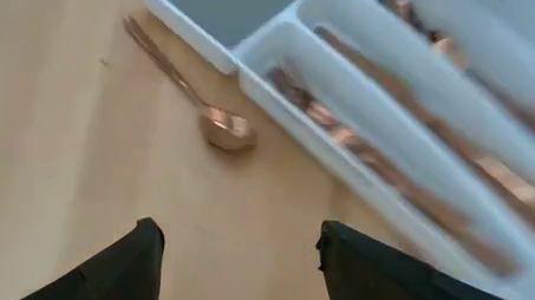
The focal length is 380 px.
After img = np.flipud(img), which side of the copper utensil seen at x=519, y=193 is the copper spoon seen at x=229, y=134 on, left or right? left
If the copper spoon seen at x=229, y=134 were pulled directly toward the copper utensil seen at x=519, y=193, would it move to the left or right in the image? right
